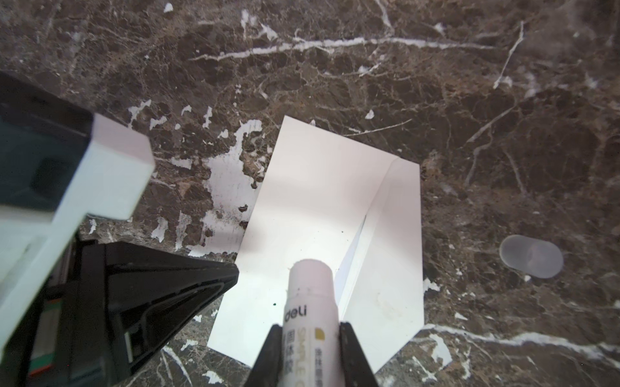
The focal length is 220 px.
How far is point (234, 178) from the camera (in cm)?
21.0
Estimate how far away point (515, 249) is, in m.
0.17
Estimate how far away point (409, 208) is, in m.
0.19
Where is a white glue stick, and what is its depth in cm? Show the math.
Position in the image: (310, 294)
Edges: (283, 322), (339, 322)
Size in pixels = 339 − 283 = 56 px
Actual size ≈ 2.3 cm
Distance from the camera = focal length × actual size / size in pixels = 220 × 2.3 / 56 = 9.0 cm
